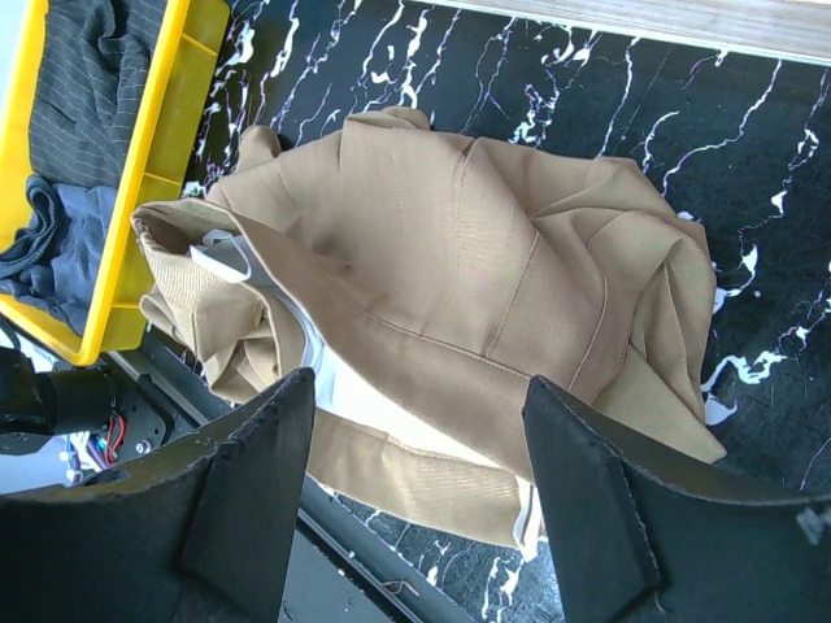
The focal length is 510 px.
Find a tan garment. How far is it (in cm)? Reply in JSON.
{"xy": [462, 266], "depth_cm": 26.4}
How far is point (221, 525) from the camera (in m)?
0.08
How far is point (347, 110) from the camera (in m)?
0.41
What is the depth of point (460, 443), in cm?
21.7
